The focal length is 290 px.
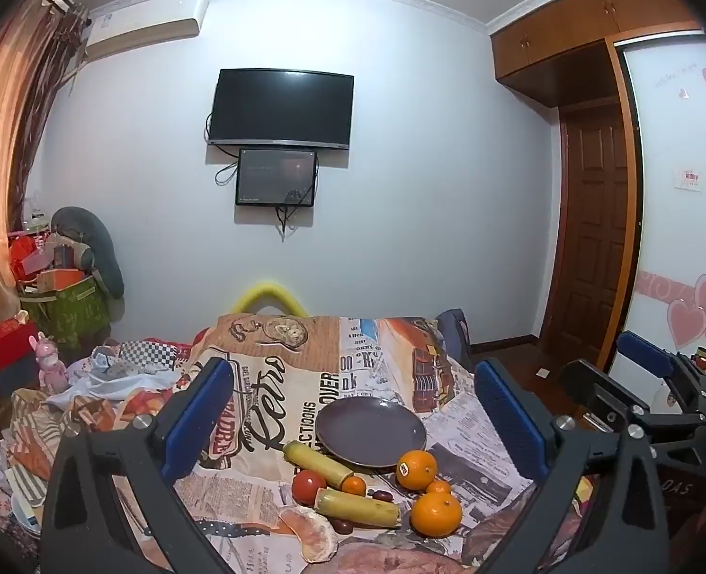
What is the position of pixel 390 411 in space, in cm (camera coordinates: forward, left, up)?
(53.1, -7.3, -24.3)

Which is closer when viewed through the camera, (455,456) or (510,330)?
(455,456)

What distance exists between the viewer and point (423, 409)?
21.66 inches

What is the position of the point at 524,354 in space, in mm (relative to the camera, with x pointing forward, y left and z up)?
(1985, -1357, -551)

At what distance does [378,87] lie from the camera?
1.377 meters

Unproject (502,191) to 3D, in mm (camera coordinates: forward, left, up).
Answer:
(1744, -1034, 655)

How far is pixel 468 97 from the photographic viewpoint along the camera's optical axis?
1513 millimetres

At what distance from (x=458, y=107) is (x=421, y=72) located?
0.326 meters

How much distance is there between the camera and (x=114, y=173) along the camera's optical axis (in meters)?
1.120

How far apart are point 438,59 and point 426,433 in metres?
2.005

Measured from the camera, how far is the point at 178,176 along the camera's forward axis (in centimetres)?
124.7

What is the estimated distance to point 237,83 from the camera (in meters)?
1.127

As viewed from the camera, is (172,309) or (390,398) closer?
(390,398)

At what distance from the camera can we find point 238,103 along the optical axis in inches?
45.85

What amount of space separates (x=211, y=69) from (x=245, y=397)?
1625 mm

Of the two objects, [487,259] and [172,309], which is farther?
[487,259]

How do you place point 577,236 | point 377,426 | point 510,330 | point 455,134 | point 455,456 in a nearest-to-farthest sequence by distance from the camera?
point 455,456, point 377,426, point 455,134, point 577,236, point 510,330

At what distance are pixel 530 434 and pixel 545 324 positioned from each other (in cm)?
251.2

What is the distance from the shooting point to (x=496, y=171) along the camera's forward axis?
169.5 centimetres

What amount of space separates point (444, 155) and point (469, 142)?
226 mm

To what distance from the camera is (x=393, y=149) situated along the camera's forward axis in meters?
1.498

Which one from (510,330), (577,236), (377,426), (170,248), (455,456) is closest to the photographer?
(455,456)

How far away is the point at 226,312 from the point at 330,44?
164.2 cm
